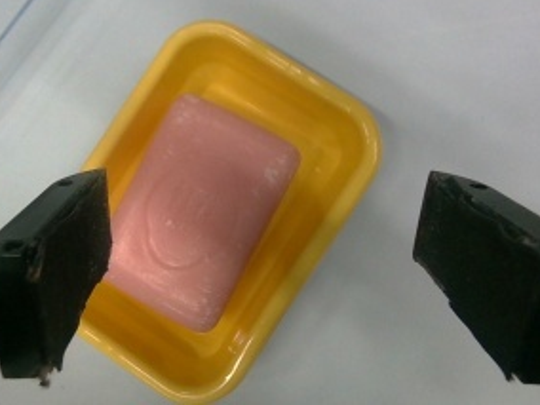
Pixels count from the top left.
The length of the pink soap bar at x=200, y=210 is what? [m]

0.075

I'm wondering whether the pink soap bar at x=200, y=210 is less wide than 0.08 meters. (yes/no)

yes

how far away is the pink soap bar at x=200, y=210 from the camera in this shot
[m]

0.146

